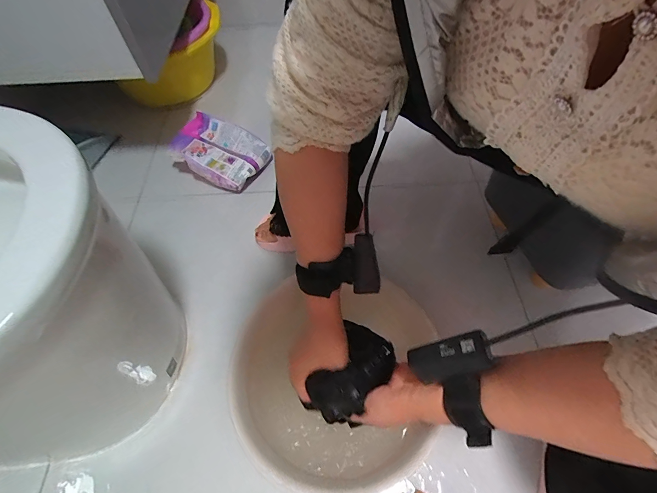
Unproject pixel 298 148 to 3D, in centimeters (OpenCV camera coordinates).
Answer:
(-2.9, -9.3, 31.3)

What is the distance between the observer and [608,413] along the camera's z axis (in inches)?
8.69

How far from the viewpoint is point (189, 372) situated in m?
0.58

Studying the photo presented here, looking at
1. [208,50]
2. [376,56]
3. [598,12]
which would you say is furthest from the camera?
[208,50]

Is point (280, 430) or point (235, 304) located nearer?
point (280, 430)

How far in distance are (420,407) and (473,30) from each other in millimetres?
322

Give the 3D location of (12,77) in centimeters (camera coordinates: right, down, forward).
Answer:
(-58.4, -31.2, 60.2)

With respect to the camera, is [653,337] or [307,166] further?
[307,166]

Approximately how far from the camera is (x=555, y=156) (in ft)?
0.62

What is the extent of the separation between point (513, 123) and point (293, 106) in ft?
0.56

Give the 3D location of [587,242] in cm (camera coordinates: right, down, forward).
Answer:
(40.7, -0.7, 52.2)

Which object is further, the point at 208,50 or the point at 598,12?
the point at 208,50

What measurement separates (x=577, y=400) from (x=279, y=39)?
375mm

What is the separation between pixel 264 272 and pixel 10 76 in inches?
23.23

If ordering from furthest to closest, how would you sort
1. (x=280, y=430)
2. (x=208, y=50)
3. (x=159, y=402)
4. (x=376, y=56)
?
1. (x=208, y=50)
2. (x=159, y=402)
3. (x=280, y=430)
4. (x=376, y=56)

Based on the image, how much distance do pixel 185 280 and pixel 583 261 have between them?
2.398ft

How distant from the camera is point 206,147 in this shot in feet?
2.55

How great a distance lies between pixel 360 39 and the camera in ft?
0.80

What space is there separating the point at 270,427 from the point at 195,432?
0.17 m

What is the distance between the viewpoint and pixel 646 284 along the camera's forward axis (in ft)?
0.48

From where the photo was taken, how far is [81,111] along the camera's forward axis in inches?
30.15

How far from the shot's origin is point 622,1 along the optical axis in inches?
5.32

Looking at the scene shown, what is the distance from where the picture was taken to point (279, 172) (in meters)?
0.34
